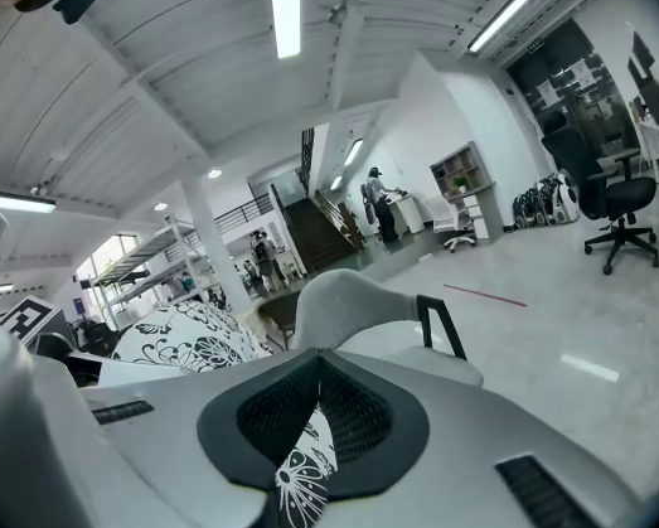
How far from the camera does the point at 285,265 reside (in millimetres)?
4442

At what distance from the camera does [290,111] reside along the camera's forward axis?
7.329 ft

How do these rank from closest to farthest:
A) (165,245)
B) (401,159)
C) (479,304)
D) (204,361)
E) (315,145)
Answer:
(204,361)
(479,304)
(165,245)
(401,159)
(315,145)

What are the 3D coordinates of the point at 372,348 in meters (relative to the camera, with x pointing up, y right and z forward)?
(-0.644, 0.326, 1.377)

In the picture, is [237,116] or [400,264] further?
[400,264]

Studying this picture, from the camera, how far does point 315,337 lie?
652 mm

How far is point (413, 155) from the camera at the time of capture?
289.8cm

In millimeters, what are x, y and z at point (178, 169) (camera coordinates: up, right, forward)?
(1339, -2180, 2092)

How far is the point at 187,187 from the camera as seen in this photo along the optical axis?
7.093ft

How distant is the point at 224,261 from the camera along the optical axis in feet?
7.739

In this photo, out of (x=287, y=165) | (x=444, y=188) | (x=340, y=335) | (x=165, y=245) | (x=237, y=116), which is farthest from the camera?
(x=287, y=165)

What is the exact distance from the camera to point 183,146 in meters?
1.844

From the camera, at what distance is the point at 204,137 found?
1.928 metres

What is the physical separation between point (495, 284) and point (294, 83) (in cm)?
301.8

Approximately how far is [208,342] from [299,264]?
13.726ft

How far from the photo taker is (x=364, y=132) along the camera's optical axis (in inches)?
147.03

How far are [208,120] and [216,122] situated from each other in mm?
119

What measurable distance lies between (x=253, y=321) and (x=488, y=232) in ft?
8.990

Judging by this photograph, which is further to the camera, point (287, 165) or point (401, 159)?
point (287, 165)

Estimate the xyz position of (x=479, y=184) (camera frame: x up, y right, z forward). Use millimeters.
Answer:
(1024, 2007, 2034)

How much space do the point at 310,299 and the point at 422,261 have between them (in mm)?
2464

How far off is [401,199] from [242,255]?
5.800m

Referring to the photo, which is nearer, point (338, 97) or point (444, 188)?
point (338, 97)
